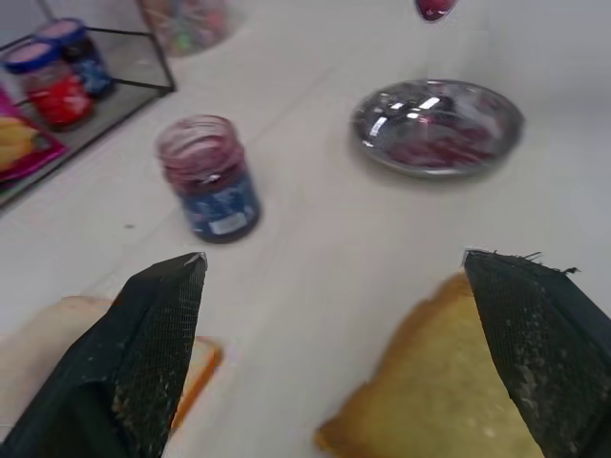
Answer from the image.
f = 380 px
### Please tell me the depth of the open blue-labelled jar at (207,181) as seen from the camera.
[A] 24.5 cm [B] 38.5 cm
[A] 24.5 cm

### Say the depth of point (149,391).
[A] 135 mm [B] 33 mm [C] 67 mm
[C] 67 mm

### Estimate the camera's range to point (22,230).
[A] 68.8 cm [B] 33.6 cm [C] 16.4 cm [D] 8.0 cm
[B] 33.6 cm

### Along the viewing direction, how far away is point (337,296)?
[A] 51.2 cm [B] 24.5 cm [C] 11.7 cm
[B] 24.5 cm

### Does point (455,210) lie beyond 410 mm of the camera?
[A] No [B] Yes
[A] No

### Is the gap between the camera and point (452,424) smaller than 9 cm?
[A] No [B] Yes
[A] No

